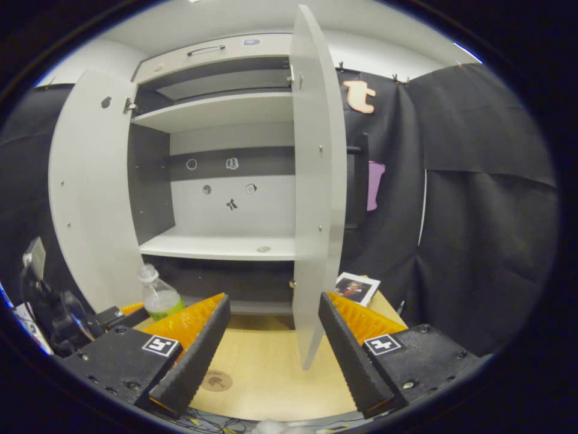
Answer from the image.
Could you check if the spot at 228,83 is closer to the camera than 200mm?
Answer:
No.
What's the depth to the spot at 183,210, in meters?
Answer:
That's 0.639m.
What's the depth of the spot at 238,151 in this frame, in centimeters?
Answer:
59.7cm from the camera.
